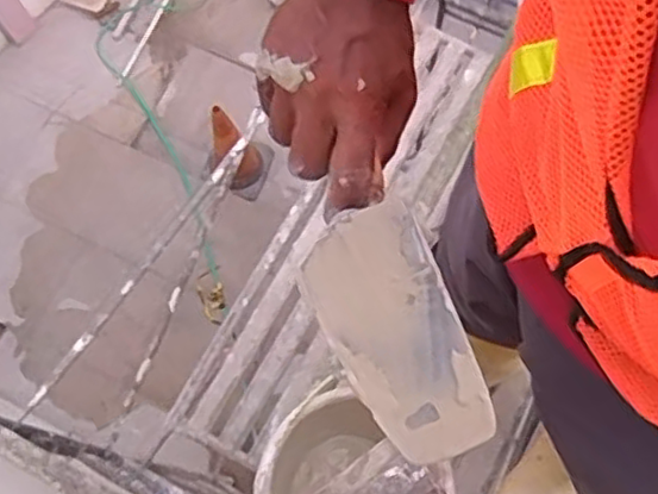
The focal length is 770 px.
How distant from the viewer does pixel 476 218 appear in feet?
2.11

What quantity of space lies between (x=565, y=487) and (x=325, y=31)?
3.080 feet

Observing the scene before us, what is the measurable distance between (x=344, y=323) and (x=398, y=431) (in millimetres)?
67

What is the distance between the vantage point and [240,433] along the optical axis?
214.3 cm

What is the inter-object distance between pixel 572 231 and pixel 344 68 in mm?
159

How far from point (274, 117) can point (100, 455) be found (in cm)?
154.8

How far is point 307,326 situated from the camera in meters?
2.24

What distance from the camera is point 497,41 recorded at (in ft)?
8.37

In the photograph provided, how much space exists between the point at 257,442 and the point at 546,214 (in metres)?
1.82

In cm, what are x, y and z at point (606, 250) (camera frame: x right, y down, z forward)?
(12.6, 0.2, 34.4)

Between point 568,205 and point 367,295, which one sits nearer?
point 568,205

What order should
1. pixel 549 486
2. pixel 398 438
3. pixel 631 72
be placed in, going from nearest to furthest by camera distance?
pixel 631 72, pixel 398 438, pixel 549 486

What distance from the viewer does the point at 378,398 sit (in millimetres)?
429

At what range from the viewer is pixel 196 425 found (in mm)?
2153

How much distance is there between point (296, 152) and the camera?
1.533ft

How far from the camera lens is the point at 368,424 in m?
1.26

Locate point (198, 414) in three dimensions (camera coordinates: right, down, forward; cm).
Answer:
(-36.0, 46.3, 216.3)

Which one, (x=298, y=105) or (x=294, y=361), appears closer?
(x=298, y=105)

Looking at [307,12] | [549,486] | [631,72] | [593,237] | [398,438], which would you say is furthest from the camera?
[549,486]

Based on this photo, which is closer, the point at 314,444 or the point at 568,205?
the point at 568,205

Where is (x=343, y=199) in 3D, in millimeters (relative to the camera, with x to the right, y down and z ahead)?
(8, -28, 450)

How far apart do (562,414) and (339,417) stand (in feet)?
2.19

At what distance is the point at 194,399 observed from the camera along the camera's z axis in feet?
7.14
